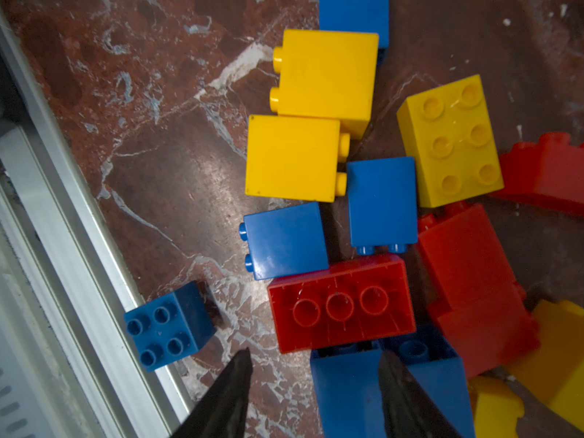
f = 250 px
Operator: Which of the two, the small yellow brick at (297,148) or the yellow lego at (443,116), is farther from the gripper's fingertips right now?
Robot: yellow lego
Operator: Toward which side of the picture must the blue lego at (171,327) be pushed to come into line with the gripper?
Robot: right
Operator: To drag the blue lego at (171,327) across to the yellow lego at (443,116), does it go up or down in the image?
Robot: up
